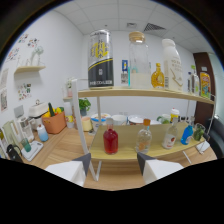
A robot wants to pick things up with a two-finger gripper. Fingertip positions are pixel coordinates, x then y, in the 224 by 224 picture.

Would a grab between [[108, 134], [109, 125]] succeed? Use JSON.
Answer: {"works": true}

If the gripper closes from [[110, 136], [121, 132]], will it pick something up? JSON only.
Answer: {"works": false, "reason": "misses"}

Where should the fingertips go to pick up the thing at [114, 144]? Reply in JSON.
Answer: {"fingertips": [[102, 127], [119, 131]]}

